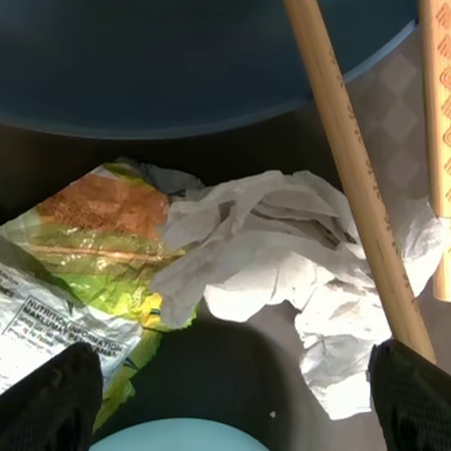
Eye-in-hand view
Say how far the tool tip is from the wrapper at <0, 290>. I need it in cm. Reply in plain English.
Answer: The gap from the gripper tips to the wrapper at <0, 290> is around 6.8cm.
